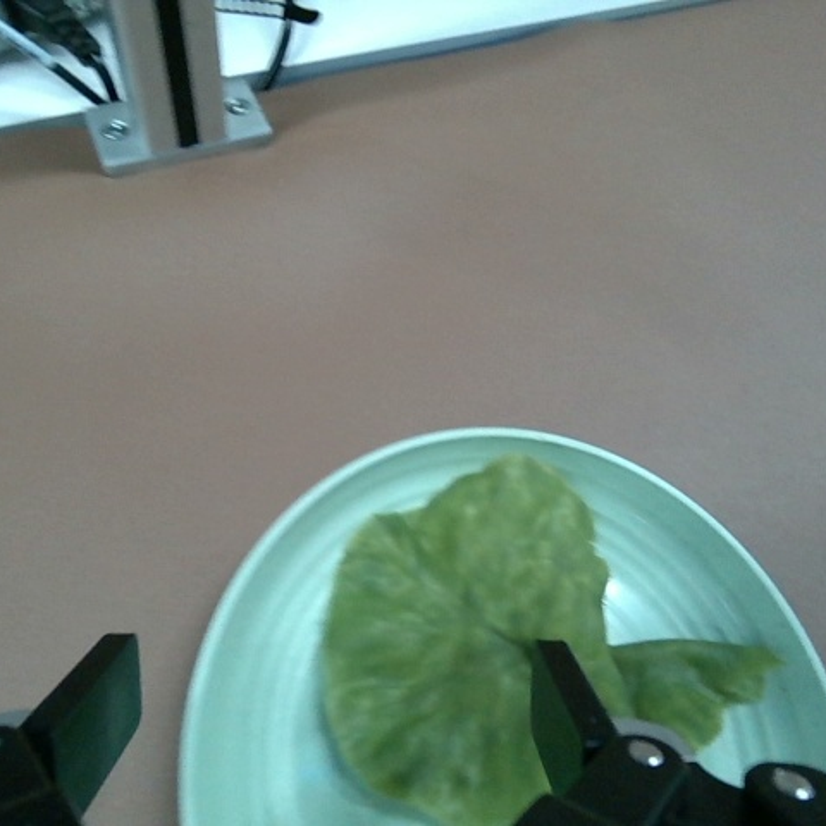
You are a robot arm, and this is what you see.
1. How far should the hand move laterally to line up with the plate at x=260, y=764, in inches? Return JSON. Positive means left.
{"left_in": 1.0}
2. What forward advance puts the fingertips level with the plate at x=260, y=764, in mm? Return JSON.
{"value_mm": 28}
